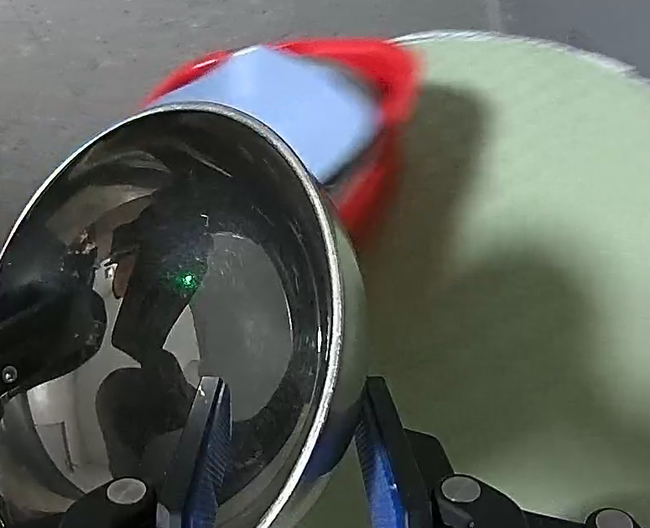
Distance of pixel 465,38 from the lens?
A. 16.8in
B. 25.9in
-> A.
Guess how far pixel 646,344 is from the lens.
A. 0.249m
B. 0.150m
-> A.
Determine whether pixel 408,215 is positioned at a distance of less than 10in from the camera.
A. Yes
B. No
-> B.
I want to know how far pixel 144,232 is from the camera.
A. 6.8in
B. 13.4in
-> A.
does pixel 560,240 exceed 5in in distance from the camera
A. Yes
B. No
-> A.
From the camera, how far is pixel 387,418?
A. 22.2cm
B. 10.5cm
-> B.
